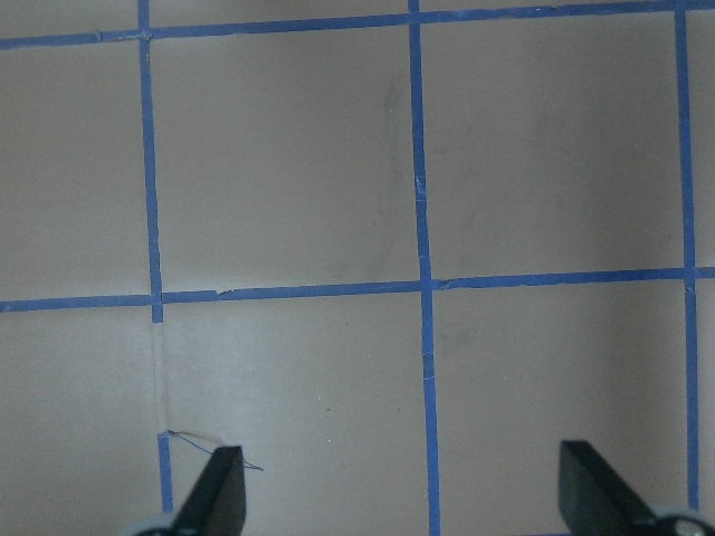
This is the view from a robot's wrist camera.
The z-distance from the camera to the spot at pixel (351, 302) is 18.7 inches.
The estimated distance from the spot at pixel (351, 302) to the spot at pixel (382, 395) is 3.6 inches.
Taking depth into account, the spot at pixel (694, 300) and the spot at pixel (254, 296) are 15.7 inches apart.
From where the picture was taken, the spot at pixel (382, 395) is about 18.8 inches away.
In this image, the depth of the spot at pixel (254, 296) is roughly 18.7 inches.
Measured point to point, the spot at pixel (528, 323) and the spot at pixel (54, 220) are 17.4 inches apart.
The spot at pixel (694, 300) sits 18.5 inches from the camera.
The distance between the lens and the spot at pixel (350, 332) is 18.7 inches.
